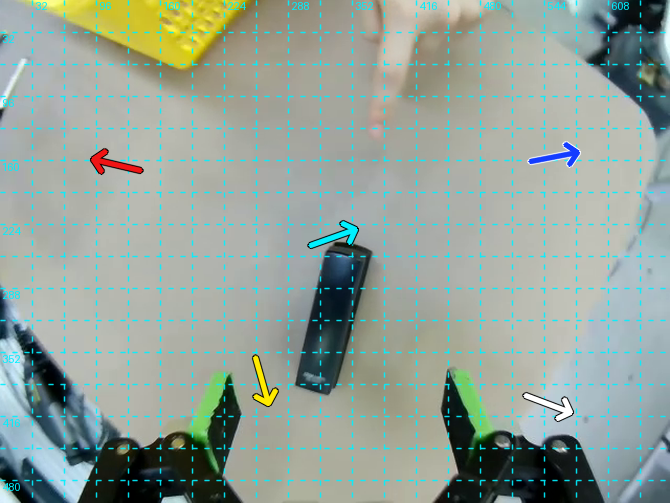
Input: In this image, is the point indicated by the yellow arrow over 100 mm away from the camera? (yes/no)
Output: Yes
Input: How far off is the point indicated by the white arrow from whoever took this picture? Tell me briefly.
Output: Estimated at 1116 mm.
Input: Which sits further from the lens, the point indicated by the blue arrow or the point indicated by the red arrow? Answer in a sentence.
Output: The point indicated by the red arrow is the more distant one.
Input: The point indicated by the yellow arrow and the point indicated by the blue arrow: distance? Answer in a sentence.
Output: That's roughly 364 mm.
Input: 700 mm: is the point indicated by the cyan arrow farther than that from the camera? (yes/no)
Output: No
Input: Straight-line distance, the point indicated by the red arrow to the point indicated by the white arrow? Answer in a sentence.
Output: It's about 1503 mm.
